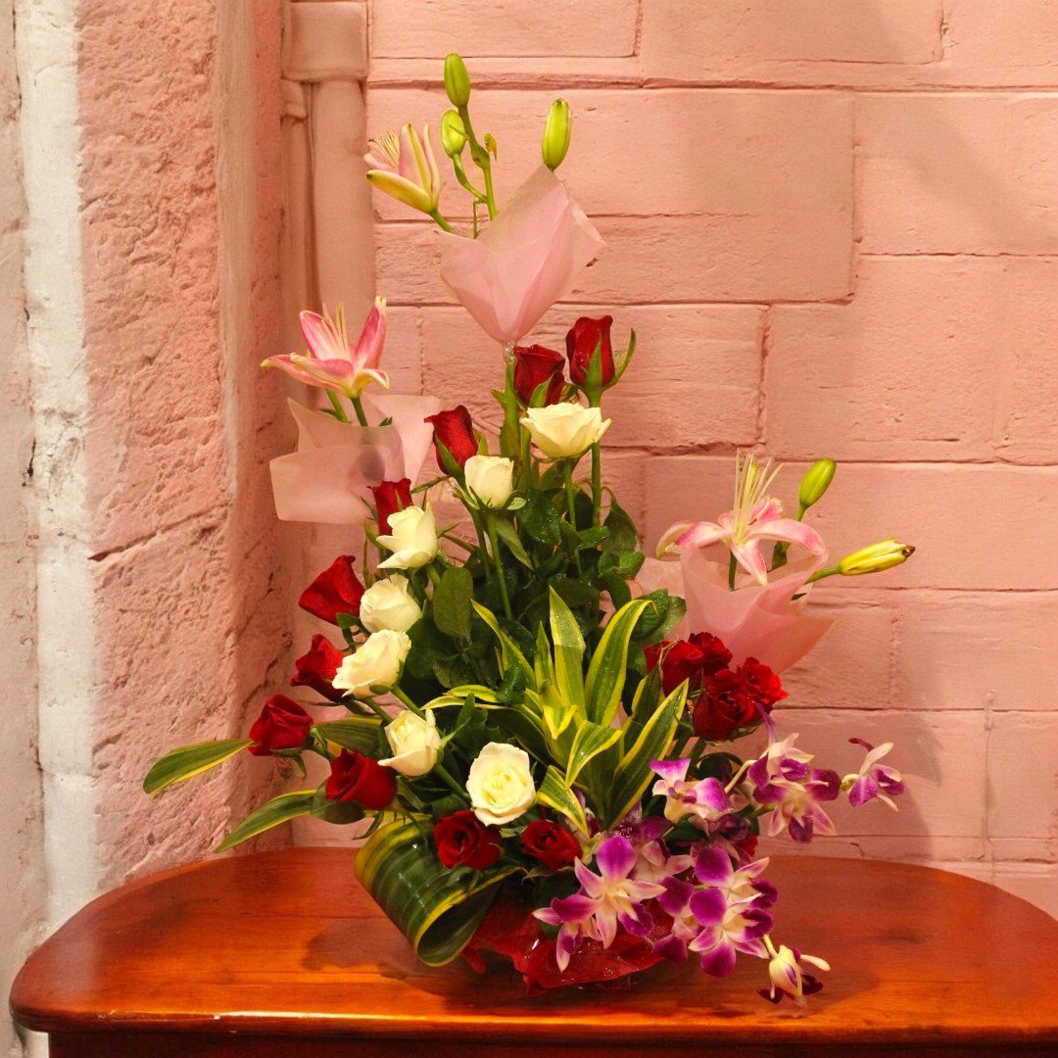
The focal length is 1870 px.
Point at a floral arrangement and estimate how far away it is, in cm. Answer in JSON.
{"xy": [539, 633], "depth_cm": 149.1}
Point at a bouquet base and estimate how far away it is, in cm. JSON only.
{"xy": [541, 948], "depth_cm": 144.7}
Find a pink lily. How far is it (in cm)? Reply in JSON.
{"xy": [747, 521], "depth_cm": 157.4}
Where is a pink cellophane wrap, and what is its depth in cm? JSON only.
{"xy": [742, 608], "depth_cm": 155.4}
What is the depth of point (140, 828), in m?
1.700
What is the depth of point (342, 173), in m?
1.917
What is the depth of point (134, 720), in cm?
168.4
